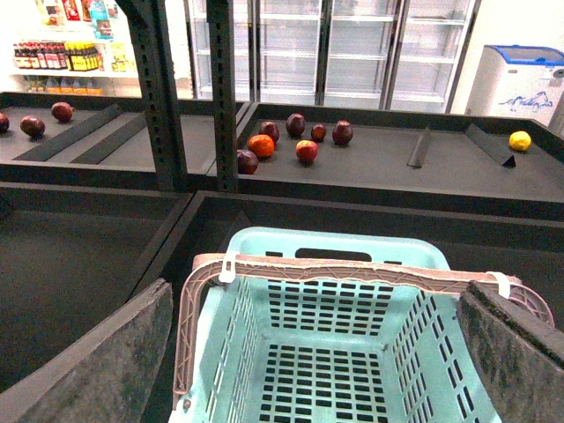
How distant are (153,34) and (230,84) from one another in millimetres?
176

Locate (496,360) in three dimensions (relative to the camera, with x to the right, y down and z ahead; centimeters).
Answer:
(5.2, 3.5, 8.5)

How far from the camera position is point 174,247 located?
2.250 feet

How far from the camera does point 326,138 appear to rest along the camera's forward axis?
4.655 ft

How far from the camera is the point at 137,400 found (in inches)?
3.54

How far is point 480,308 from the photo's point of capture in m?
0.089

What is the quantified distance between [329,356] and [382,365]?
0.269 ft

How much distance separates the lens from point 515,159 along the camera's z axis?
1.252 m

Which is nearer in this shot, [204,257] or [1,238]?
[204,257]

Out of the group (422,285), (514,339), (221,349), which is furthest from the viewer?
(221,349)

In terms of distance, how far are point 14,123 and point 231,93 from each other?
4.280 feet

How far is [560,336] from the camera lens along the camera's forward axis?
7.5 cm

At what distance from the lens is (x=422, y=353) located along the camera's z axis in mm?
446

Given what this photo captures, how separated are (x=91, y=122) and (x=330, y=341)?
1.393 m

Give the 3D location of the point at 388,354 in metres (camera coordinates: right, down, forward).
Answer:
(0.166, 0.218, 0.547)

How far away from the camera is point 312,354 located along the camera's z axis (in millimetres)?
549

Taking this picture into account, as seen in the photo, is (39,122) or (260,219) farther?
(39,122)

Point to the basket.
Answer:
(352,255)
